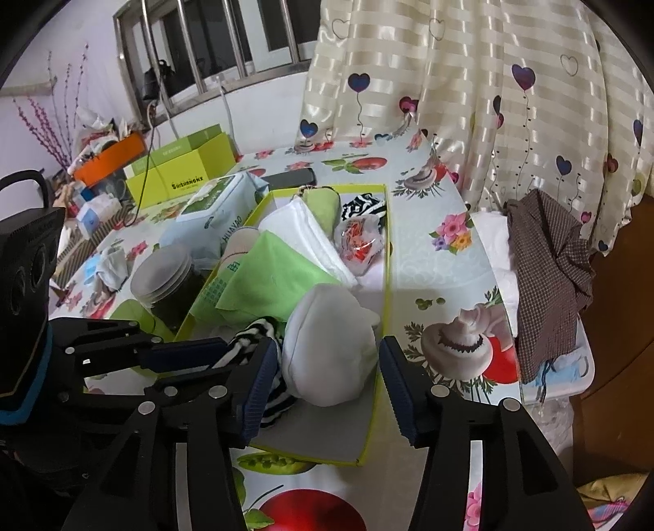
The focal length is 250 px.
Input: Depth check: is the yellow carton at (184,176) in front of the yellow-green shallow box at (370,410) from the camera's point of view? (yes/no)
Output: No.
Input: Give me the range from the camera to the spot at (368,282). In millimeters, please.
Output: Roughly 222 mm.
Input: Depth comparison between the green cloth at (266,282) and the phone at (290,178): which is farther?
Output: The phone.
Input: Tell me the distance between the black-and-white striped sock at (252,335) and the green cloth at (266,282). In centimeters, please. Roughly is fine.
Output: Roughly 5 cm.
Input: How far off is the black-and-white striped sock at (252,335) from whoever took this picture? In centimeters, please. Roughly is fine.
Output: Roughly 16 cm.
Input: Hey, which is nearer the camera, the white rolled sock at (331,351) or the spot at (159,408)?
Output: The spot at (159,408).
